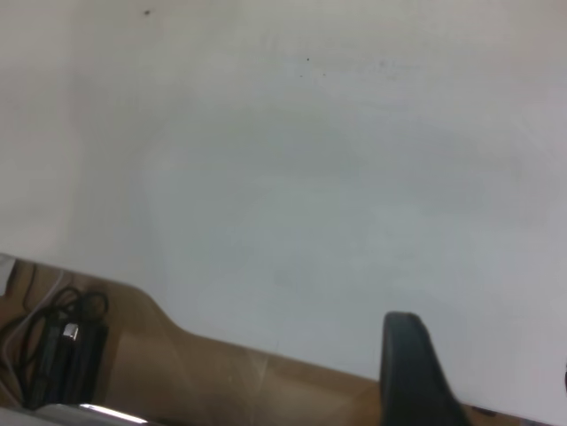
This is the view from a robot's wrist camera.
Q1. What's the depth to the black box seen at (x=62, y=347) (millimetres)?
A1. Estimated at 1270 millimetres.

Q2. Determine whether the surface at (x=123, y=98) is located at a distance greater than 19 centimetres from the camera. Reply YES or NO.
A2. YES

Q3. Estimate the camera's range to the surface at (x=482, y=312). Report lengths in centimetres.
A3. About 40.3 centimetres.

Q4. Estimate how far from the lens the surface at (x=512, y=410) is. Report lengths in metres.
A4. I'd say 0.385 metres.

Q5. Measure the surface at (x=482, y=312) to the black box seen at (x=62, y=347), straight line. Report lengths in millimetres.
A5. Roughly 1112 millimetres.

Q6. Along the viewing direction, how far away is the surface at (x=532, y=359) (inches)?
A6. Its depth is about 15.4 inches.

